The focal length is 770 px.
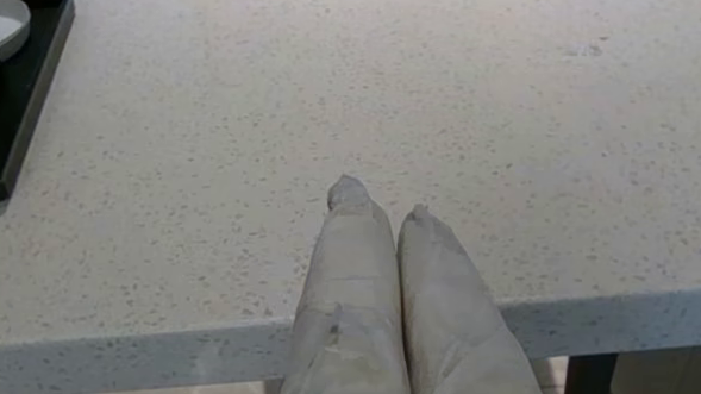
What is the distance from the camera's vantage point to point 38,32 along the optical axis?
20.45 inches

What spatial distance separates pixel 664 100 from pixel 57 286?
33.8 centimetres

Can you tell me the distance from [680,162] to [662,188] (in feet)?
0.084

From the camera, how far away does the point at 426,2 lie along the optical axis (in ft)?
1.774

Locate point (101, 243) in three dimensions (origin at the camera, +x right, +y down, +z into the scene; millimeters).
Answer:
(-119, 23, 362)

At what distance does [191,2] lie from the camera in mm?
552

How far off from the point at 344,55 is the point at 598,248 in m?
0.211

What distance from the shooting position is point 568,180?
0.392 metres

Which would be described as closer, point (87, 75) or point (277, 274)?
point (277, 274)

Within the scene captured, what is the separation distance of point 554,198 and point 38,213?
10.08 inches

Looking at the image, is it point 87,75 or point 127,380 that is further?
point 87,75

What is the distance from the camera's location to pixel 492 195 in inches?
15.13

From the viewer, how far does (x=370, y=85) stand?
46.5cm

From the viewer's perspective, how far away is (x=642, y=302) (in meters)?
0.335

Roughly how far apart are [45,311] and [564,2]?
387mm

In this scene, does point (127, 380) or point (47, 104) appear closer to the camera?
point (127, 380)

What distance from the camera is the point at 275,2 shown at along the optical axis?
548 mm

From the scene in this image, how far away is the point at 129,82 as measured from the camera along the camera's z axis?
0.474 m

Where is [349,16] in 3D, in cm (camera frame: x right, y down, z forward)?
(-0.2, -11.9, 53.0)

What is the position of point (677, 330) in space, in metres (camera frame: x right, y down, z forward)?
(0.148, 0.061, 0.347)

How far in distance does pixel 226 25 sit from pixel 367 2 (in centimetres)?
9.7
